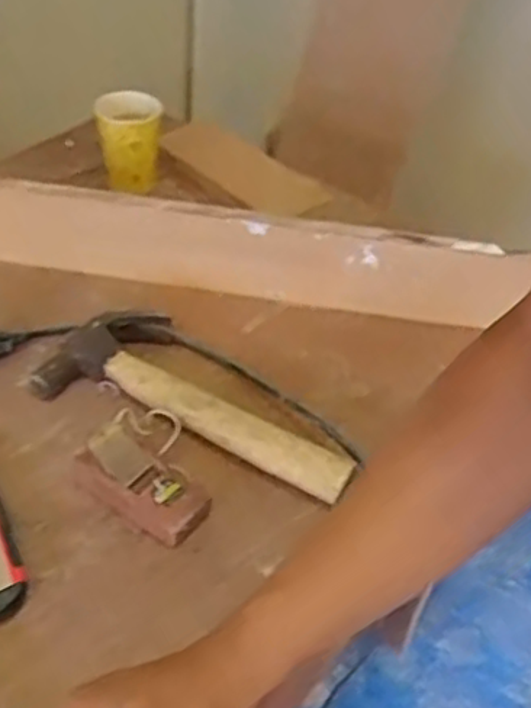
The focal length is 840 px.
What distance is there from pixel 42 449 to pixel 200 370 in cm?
16.0

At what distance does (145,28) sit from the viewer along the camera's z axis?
4.156 ft

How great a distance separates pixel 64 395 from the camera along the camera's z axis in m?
0.71

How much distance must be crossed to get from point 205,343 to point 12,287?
0.687 feet

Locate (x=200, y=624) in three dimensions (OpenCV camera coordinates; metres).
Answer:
(-0.045, 0.189, 0.575)

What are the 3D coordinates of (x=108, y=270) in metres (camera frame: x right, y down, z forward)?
(-0.156, -0.082, 0.838)

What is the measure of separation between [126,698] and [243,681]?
0.184 ft

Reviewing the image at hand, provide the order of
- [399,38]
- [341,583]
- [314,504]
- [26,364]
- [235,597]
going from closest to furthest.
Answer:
[341,583], [235,597], [314,504], [26,364], [399,38]

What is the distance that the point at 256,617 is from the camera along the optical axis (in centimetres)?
41.6

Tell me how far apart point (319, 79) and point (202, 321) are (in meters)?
0.56

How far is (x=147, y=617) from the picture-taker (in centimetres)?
57.4

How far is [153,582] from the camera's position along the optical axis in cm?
59.1

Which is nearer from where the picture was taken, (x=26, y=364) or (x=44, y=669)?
(x=44, y=669)

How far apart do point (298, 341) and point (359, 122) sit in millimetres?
570

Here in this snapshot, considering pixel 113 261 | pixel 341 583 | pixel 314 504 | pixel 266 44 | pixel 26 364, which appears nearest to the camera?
pixel 341 583

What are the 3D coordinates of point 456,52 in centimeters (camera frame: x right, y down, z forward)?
(26.9, -42.3, 122.7)

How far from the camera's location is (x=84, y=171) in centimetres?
96.9

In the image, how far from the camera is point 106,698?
0.39 m

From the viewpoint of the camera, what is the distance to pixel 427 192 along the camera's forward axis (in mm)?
1337

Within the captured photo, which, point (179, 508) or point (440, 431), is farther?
point (179, 508)

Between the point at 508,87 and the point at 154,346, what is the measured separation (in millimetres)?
813

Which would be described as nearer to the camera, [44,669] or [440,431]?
[440,431]

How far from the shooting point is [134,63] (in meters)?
1.29
